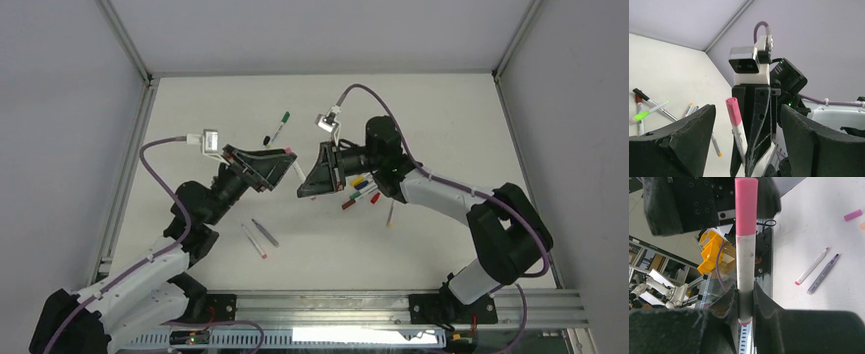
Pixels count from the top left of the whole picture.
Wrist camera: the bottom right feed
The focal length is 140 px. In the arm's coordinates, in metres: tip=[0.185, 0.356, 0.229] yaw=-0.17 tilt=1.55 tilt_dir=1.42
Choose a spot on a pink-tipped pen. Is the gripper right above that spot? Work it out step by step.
Pink-tipped pen: pixel (811, 267)
Where the gripper would land: (833, 323)
Error right in the image ≈ 0.000 m
Error up in the image ≈ 0.127 m
Image right, in the arm's axes = (cos(yaw), sin(yaw)) = (cos(-0.17), sin(-0.17)) = (0.986, -0.169)
Image up, in the arm's axes = (-sin(yaw), cos(yaw)) = (0.169, 0.986)
Move = error right * image right + error up * image up = 0.000 * (0.986, -0.169) + 0.127 * (0.169, 0.986) = (0.021, 0.125) m
Goal = tip + move = (0.185, 0.356) + (0.021, 0.125) = (0.206, 0.481) m
Distance to move = sqrt(0.021^2 + 0.125^2) = 0.127 m
Lined up (within 0.02 m)? 0.127 >= 0.02, so no
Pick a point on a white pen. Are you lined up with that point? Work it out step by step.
White pen: pixel (745, 261)
Where the gripper would land: (833, 323)
Error right in the image ≈ 0.039 m, ignoring height (the point only appears left of the landing spot because of the viewpoint)
Error up in the image ≈ -0.016 m, ignoring height (the point only appears above the landing spot because of the viewpoint)
Image right, in the arm's axes = (cos(yaw), sin(yaw)) = (cos(-0.17), sin(-0.17)) = (0.986, -0.169)
Image up, in the arm's axes = (-sin(yaw), cos(yaw)) = (0.169, 0.986)
Move = error right * image right + error up * image up = 0.039 * (0.986, -0.169) + (-0.016) * (0.169, 0.986) = (0.036, -0.022) m
Goal = tip + move = (0.185, 0.356) + (0.036, -0.022) = (0.221, 0.334) m
Distance to move = sqrt(0.036^2 + (-0.022)^2) = 0.042 m
Lined up (within 0.02 m)? 0.042 >= 0.02, so no
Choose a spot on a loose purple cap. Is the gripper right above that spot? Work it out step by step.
Loose purple cap: pixel (852, 215)
Where the gripper would land: (833, 323)
Error right in the image ≈ 0.120 m
Error up in the image ≈ 0.200 m
Image right, in the arm's axes = (cos(yaw), sin(yaw)) = (cos(-0.17), sin(-0.17)) = (0.986, -0.169)
Image up, in the arm's axes = (-sin(yaw), cos(yaw)) = (0.169, 0.986)
Move = error right * image right + error up * image up = 0.120 * (0.986, -0.169) + 0.200 * (0.169, 0.986) = (0.152, 0.177) m
Goal = tip + move = (0.185, 0.356) + (0.152, 0.177) = (0.337, 0.533) m
Distance to move = sqrt(0.152^2 + 0.177^2) = 0.233 m
Lined up (within 0.02 m)? 0.233 >= 0.02, so no
